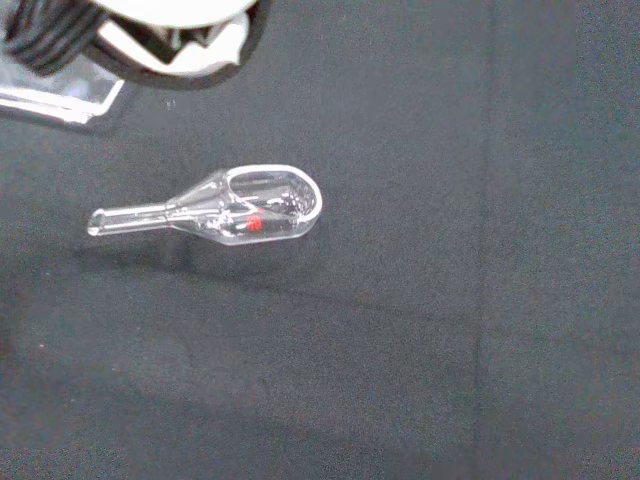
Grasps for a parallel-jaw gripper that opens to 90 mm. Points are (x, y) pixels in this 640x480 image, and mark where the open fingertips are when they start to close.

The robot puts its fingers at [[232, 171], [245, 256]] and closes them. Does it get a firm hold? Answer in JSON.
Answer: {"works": true}

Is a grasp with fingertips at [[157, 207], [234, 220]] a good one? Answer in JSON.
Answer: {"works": false, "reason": "too_narrow"}

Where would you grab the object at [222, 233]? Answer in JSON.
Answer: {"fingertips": [[224, 162], [229, 270]]}

